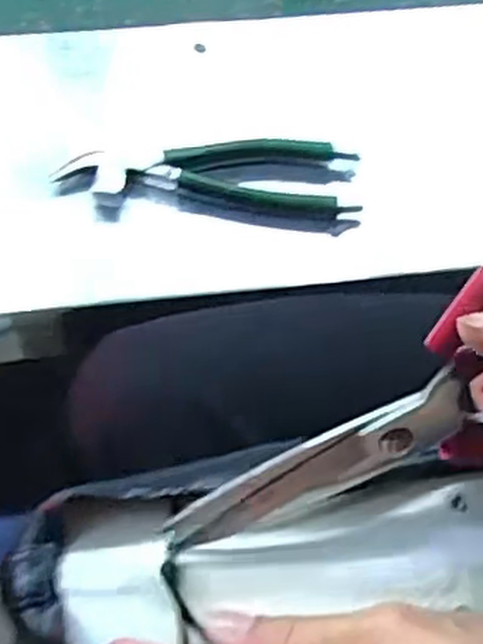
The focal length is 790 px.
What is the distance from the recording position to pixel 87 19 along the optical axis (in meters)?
0.606

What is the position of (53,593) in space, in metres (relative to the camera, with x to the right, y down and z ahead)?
(-0.063, 0.088, 0.283)

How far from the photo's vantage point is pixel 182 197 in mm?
491

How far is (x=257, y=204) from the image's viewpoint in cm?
49.3

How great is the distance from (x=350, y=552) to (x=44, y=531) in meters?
0.105

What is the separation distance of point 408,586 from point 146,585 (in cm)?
8.8

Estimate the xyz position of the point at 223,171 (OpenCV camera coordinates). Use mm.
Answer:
(-12, -99, 510)

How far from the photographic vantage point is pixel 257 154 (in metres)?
0.508

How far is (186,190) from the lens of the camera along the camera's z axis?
1.621 ft

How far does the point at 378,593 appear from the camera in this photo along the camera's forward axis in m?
0.286

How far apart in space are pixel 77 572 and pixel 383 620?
101 mm

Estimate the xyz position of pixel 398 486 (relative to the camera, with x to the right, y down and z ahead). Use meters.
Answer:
(0.056, 0.057, 0.299)

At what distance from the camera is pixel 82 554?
11.29 inches

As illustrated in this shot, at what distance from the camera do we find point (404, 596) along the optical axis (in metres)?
0.285

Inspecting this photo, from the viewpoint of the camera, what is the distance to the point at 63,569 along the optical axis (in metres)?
0.285

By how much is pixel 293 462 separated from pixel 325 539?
3.4cm
